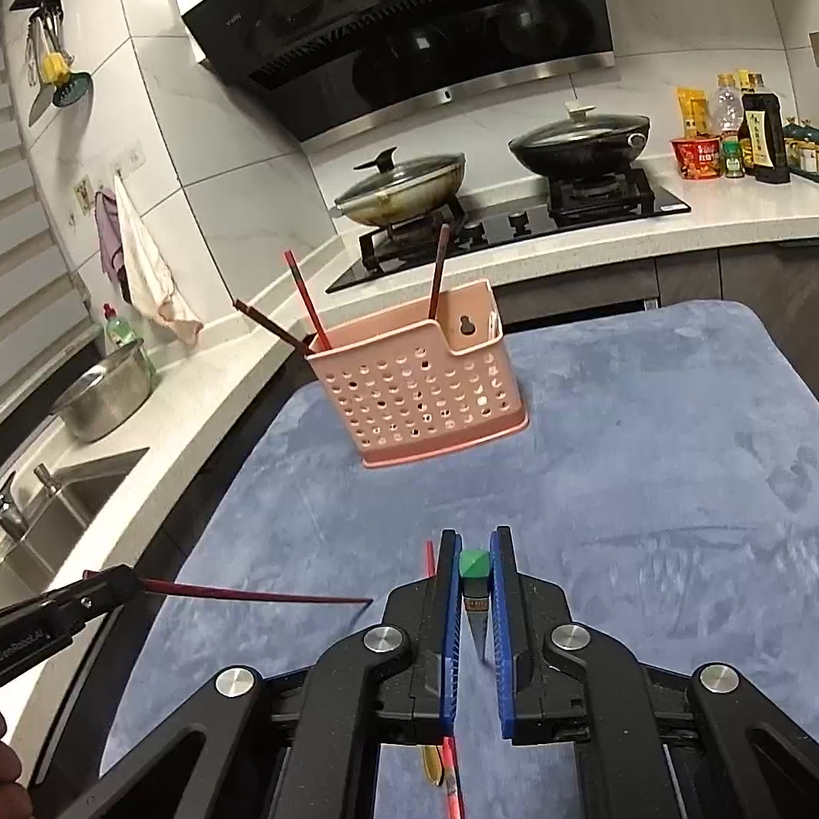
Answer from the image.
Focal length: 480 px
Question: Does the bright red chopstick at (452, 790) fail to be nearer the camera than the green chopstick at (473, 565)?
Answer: yes

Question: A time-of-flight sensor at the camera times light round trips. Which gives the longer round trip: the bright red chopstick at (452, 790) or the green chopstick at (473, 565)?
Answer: the bright red chopstick

